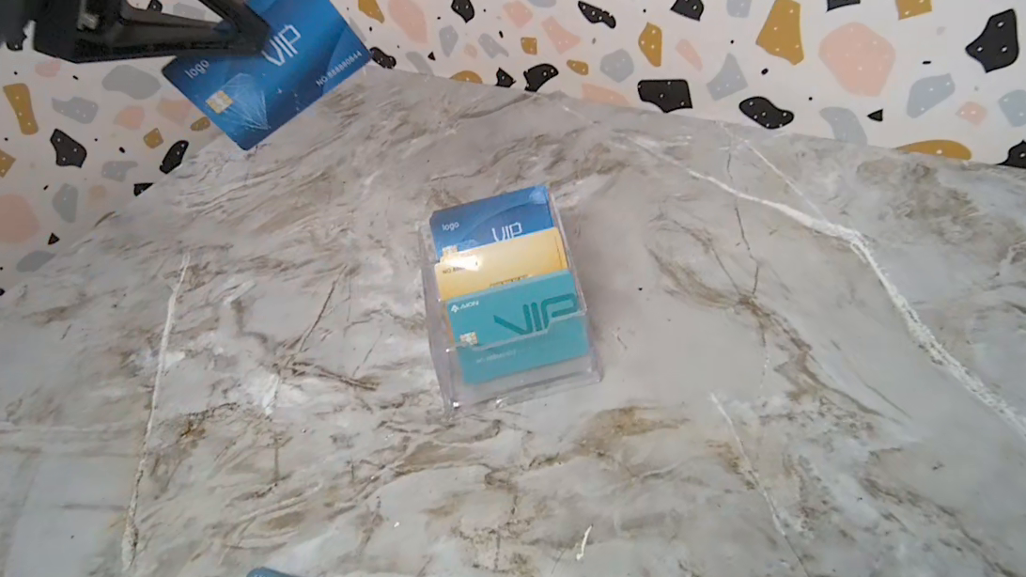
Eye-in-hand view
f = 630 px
Query: If a robot sorting these two by position mixed up its rule and ordered them right-to-left instead of left-to-right, which comes first, the yellow card seen at (504, 262) or the dark blue card seen at (250, 101)? Return JSON.
Result: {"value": "the yellow card"}
Query: Camera's view: is rightward or leftward the way to push the dark blue card seen at (250, 101) so it ends up touching the teal card seen at (522, 331)? Return JSON.
Result: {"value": "rightward"}
Query: Reading the image line by line, starting at the top like a page of text, which of the teal card seen at (522, 331) or the dark blue card seen at (250, 101) comes earlier? Return JSON.
Result: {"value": "the dark blue card"}
